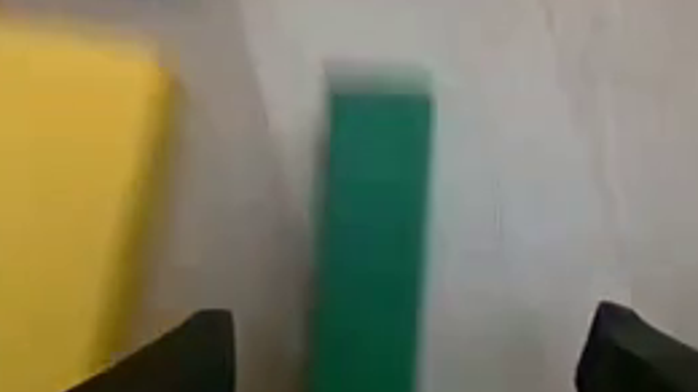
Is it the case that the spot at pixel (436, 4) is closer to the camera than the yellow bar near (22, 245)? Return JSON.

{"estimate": false}

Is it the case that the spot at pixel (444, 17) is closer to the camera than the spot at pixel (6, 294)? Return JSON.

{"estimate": false}

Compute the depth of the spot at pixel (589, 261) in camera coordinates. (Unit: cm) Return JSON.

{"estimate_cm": 13.6}

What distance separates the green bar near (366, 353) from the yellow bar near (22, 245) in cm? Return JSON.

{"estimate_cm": 5.0}

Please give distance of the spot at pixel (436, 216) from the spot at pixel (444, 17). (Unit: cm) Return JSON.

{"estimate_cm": 3.2}

